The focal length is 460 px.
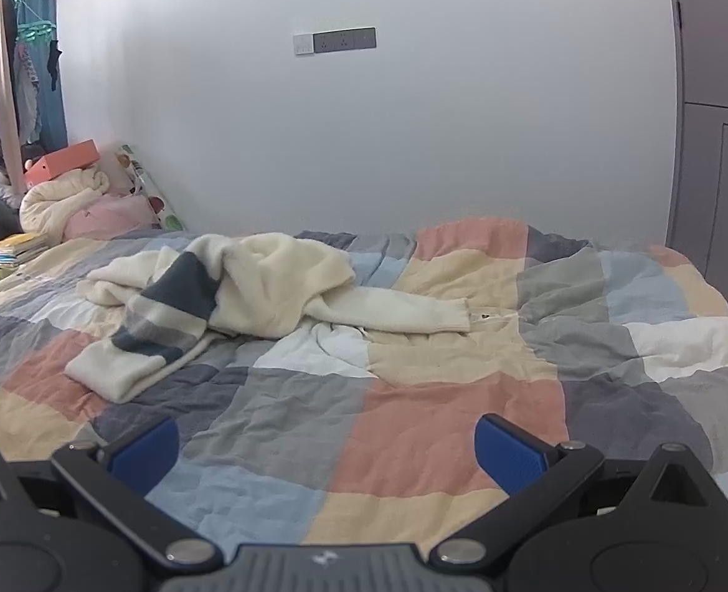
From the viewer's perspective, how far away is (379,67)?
5.532ft

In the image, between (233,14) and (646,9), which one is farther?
(233,14)

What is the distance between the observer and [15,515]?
49 mm

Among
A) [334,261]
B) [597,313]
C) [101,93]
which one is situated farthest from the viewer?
[101,93]

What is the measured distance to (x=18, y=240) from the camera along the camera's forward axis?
154.9cm

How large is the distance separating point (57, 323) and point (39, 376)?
0.189 metres

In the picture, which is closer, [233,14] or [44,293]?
[44,293]

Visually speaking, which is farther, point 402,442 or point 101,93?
point 101,93

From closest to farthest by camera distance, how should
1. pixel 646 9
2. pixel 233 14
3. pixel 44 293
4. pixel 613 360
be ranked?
pixel 613 360, pixel 44 293, pixel 646 9, pixel 233 14

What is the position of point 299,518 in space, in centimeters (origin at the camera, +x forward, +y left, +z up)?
(35.2, 5.2, -18.6)

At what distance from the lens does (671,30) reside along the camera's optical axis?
1.299 m

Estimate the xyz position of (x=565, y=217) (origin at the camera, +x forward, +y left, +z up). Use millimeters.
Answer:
(1751, -831, 321)

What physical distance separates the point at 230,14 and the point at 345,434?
1.951 m

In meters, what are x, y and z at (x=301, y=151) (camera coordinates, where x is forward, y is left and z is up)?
(1.906, 0.261, 0.625)

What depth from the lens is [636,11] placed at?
1.316 meters

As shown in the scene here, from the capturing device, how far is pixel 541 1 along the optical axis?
4.648ft

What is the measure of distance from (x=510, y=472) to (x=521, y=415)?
0.377 metres

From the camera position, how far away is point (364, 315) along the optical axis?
655 mm

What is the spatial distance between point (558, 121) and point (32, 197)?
2.342 meters

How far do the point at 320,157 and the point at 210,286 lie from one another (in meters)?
1.382

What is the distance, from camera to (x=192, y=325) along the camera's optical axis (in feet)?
2.041

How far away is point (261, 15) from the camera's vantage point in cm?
168.4
